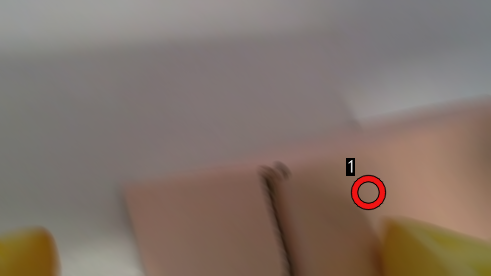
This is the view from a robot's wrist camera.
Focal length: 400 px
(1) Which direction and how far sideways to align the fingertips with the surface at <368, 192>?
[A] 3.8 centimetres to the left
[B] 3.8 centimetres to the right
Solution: [B]
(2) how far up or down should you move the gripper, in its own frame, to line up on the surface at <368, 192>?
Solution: 1.0 centimetres up
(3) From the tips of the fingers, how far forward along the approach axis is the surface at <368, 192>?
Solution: 0.8 centimetres
